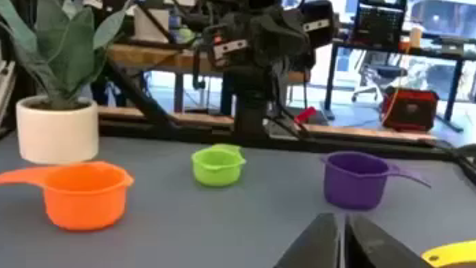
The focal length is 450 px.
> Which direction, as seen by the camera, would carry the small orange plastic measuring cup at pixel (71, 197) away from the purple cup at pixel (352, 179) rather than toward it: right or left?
Left
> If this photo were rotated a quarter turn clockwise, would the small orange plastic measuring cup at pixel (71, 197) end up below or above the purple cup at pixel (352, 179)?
Above
